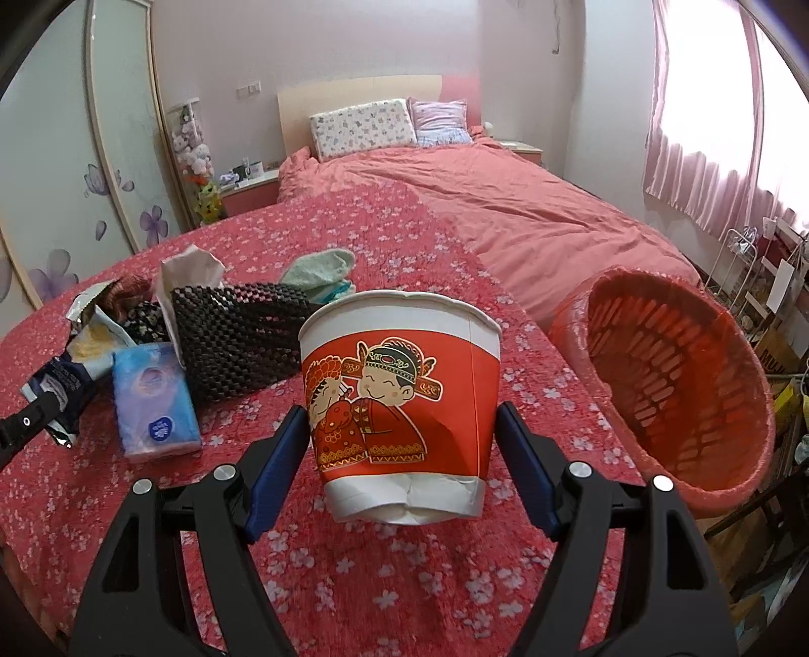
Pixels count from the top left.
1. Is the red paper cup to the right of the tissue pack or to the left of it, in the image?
right
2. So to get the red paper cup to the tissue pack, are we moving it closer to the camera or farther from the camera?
farther
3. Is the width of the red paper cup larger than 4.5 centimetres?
yes
